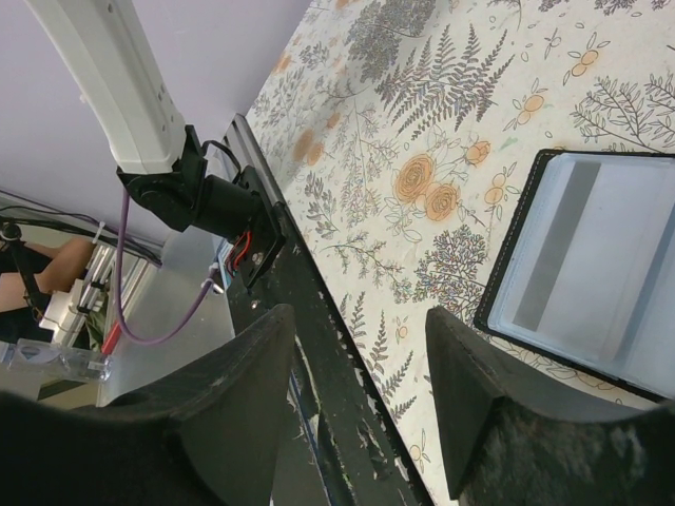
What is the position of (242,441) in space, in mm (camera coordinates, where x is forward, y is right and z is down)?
(86, -18, 35)

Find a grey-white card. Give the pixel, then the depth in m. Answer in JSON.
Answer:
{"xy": [591, 248], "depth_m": 0.200}

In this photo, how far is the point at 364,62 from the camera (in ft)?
1.544

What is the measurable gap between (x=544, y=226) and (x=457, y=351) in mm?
149

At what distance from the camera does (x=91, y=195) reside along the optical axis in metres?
0.786

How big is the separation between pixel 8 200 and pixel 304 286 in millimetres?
589

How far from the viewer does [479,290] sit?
0.839 feet

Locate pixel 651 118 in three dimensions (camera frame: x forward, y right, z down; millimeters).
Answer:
(209, 150, -64)

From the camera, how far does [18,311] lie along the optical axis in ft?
4.540

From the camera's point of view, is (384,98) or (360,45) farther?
(360,45)

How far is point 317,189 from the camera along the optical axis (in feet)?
1.499

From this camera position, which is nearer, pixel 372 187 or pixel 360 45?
pixel 372 187

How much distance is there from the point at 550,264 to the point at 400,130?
200mm

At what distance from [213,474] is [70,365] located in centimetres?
90.8

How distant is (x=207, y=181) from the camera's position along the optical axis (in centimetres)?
50.4

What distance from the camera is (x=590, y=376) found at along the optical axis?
0.628ft

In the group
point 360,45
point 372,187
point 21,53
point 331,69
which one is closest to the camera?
point 372,187

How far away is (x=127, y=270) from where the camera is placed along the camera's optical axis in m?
1.076
